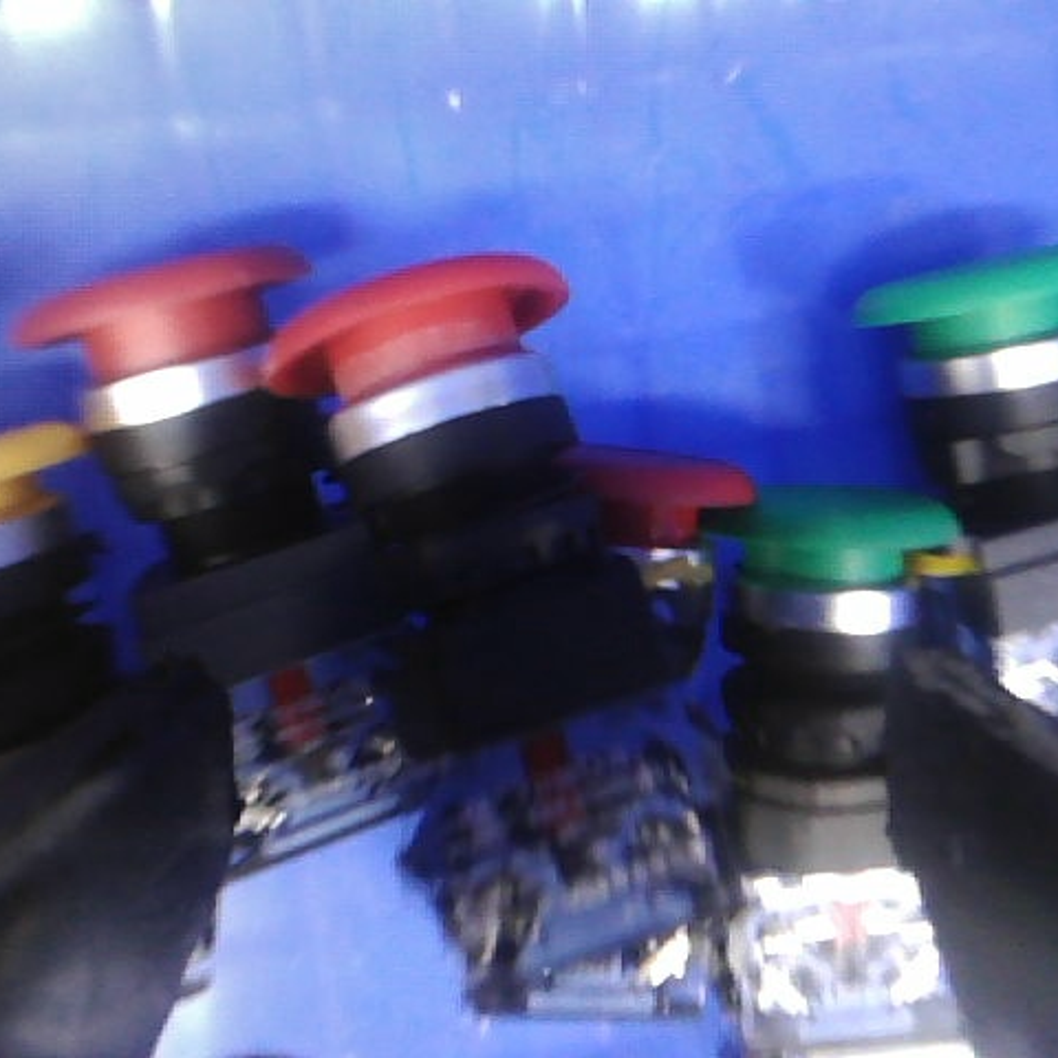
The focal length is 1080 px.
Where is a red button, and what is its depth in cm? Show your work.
Pixel: (186, 309)
Edge pixels: (152, 268), (176, 362)
Size in pixels = sqrt((176 - 152)^2 + (362 - 268)^2) = 97 px
Physical size ≈ 1.1 cm
Depth = focal length * physical size / size in pixels = 1080 * 1.1 / 97 = 12.2 cm
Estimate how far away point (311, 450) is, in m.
0.141
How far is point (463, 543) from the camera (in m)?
0.120
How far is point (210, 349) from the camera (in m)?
0.132
